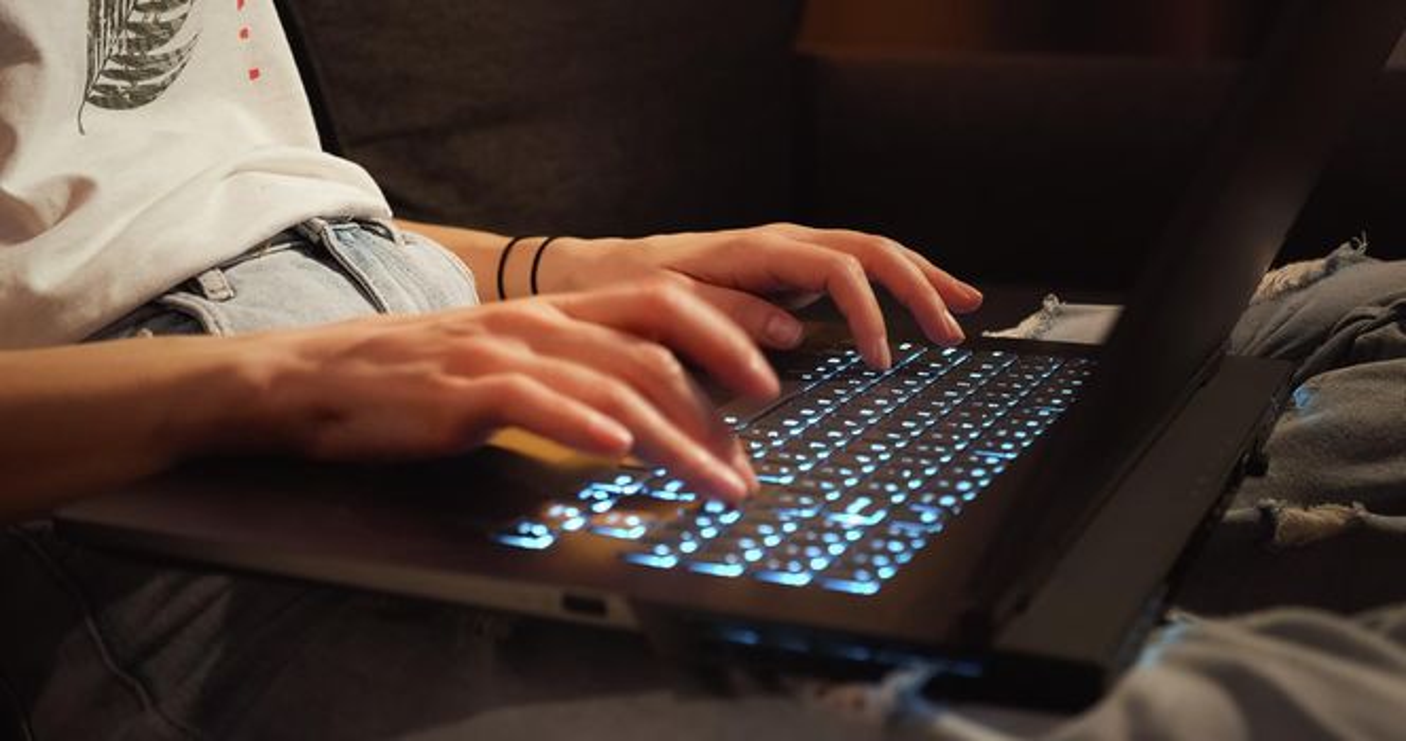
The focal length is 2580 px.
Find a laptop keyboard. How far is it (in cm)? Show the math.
Position in the image: (833, 471)
Edge pixels: (502, 543), (1087, 373)
Span in pixels = sqrt((1087 - 502)**2 + (543 - 373)**2) = 609 px
True span ~ 21.0 cm
Depth = focal length * true span / span in pixels = 2580 * 21.0 / 609 = 89.0 cm
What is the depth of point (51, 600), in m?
0.921
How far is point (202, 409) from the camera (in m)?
0.880
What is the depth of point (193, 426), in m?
0.883
